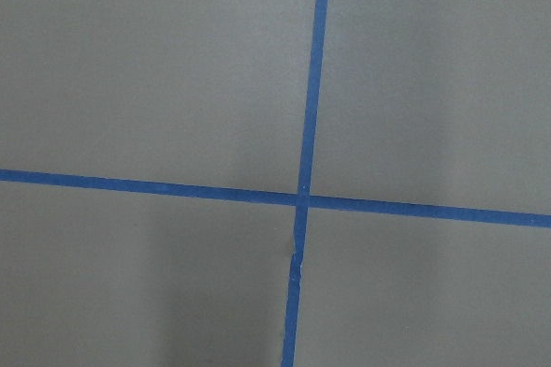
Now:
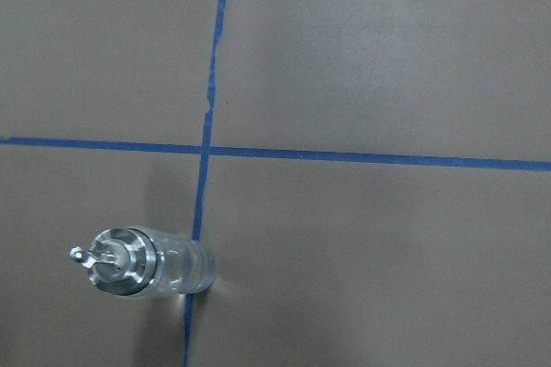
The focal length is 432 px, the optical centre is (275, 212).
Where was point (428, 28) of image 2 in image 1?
[142, 16]
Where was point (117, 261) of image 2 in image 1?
out of view
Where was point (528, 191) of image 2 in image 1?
[242, 228]
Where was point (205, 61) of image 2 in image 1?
out of view
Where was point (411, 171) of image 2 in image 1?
[108, 198]
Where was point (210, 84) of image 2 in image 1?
out of view
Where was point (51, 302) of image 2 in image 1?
out of view
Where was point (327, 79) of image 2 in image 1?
[19, 76]
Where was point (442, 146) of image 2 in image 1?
[147, 168]
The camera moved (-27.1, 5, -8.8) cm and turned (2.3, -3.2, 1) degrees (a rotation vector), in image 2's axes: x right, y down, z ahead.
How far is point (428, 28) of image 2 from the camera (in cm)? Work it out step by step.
In image 1: (142, 16)
Lens distortion: small
Without the rotation = (142, 16) rotated by (-2.3, 3.2, -1) degrees = (167, 41)
Disparity in x = 167 − 428 = -261 px
Pixels from centre = 167 − 275 = -108 px
Depth = (focal length × move right − pixels from centre × move ahead) ÷ disparity = (432 × (-27.1) − (-108) × (-8.8)) ÷ (-261) = (-11707.2 − 950.4) ÷ (-261) = -12657.6 ÷ (-261) = 48.5 cm
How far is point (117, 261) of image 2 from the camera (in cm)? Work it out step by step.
In image 1: out of view, so can't triangulate
Estimated depth ≈ 32.3 cm
